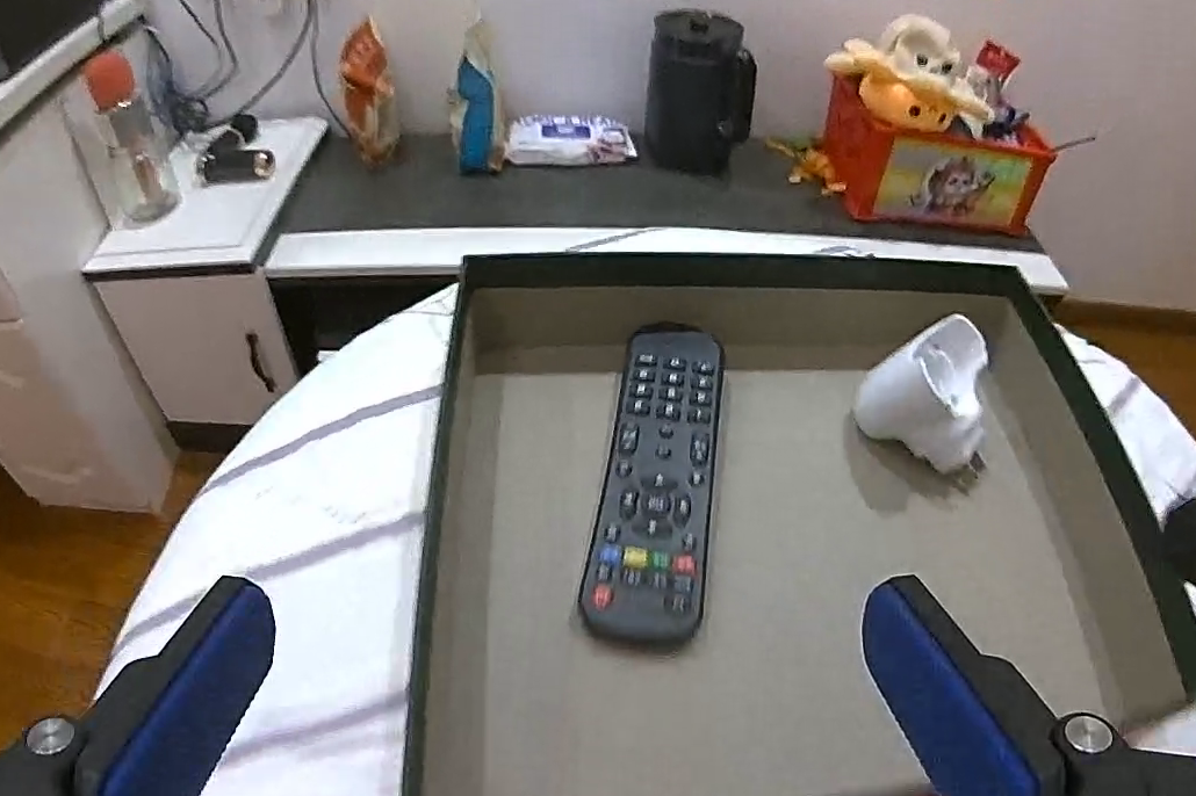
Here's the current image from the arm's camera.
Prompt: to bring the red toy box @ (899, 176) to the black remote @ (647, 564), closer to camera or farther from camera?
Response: closer

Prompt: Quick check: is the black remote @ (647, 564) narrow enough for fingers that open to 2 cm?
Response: no

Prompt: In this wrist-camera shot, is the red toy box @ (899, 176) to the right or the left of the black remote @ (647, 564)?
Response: right

